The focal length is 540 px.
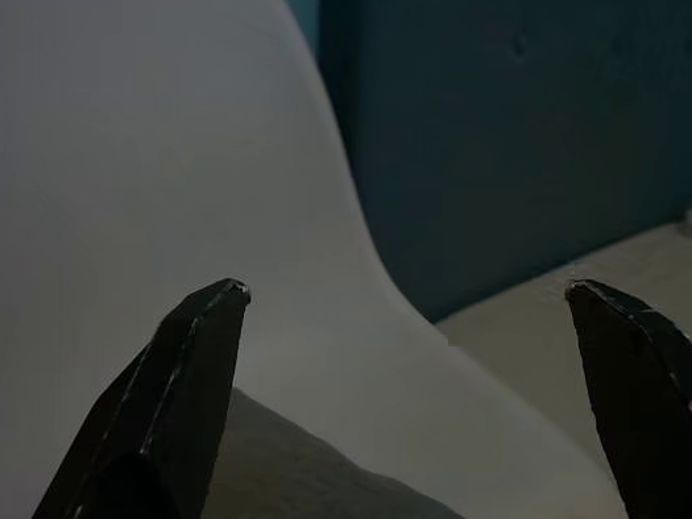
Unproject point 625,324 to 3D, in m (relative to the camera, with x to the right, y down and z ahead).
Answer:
(0.046, 0.011, 0.087)

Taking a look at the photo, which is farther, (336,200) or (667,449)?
(336,200)

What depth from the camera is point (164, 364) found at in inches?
3.11

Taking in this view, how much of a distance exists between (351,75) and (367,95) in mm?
26

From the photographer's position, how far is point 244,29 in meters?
0.46

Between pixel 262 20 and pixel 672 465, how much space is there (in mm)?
479

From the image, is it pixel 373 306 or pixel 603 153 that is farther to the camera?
pixel 603 153

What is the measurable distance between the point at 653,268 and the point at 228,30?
72.8 centimetres

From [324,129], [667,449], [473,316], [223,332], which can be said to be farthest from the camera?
[473,316]

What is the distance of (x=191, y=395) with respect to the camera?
0.08 meters

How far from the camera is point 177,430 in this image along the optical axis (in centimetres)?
7.6

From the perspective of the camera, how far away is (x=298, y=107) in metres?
0.51

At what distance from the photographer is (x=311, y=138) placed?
0.52m

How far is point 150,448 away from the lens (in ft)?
0.23

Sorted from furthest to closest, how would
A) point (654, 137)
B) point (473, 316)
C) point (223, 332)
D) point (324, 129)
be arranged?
point (654, 137)
point (473, 316)
point (324, 129)
point (223, 332)

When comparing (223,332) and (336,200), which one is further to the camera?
(336,200)

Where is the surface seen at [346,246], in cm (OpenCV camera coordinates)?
(0.0, -1.3, 56.3)

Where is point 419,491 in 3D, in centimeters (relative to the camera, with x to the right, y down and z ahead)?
(5.0, 15.8, 36.7)

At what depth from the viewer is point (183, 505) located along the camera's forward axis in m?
0.08

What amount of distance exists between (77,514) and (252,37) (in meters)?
0.47

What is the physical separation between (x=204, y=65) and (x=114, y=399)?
16.65 inches

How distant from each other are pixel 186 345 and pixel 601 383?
0.235ft

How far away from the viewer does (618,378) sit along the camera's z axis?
8.9 cm
